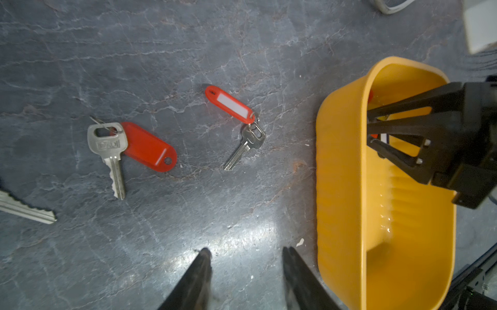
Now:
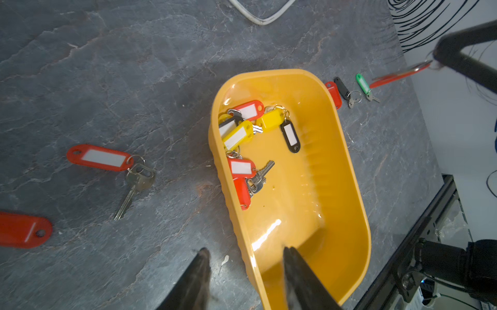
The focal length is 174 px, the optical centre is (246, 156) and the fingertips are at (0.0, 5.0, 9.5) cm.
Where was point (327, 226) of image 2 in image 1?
[392, 242]
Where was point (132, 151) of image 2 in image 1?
[251, 108]
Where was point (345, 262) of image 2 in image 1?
[413, 285]
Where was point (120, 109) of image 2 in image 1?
[250, 62]
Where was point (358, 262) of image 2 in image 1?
[433, 292]
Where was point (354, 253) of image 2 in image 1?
[427, 282]
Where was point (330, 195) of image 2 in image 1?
[407, 212]
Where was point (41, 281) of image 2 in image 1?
[159, 205]
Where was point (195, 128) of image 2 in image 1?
[305, 102]
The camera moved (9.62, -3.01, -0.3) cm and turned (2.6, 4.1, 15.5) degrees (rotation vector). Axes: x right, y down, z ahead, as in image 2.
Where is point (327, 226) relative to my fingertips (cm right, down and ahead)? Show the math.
In image 1: (392, 242)
Lens distortion: small
With the camera's turn undone = (392, 242) rotated by (-2.6, -4.1, -15.5) degrees = (392, 207)
Parallax in x = 392 - 327 = 65 px
Pixels from centre = 392 - 246 = 146 px
Depth = (focal length · move right - pixels from centre · move ahead) / parallax = (174 · 9.62 - 146 · (-0.3)) / 65 = (1673.88 - (-43.8)) / 65 = 1717.68 / 65 = 26.4 cm
Right of the camera ≈ 12.2 cm
Down from the camera ≈ 10.0 cm
From the fingertips = (right, down, depth) - fingertips = (12.2, 10.0, 26.4) - (0.0, 5.0, 9.5) = (12.2, 5.0, 16.9) cm
Between the fingers? no
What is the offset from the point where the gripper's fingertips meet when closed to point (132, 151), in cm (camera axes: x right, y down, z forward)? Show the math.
In image 1: (251, 108)
Lens distortion: small
With the camera's turn undone = (251, 108) rotated by (-2.6, -4.1, -15.5) degrees = (227, 118)
Parallax in x = 227 - 132 = 95 px
Pixels from centre = 227 - 246 = -19 px
Depth = (focal length · move right - pixels from centre · move ahead) / parallax = (174 · 9.62 - (-19) · (-0.3)) / 95 = (1673.88 - 5.7) / 95 = 1668.18 / 95 = 17.6 cm
Right of the camera = (x - centre x) · depth / focal length = (132 - 246) · 17.6 / 174 = -11.5 cm
Down from the camera = (y - centre y) · depth / focal length = (151 - 156) · 17.6 / 174 = -0.5 cm
From the fingertips = (right, down, depth) - fingertips = (-11.5, -0.5, 17.6) - (0.0, 5.0, 9.5) = (-11.5, -5.5, 8.1) cm
Between the fingers? no
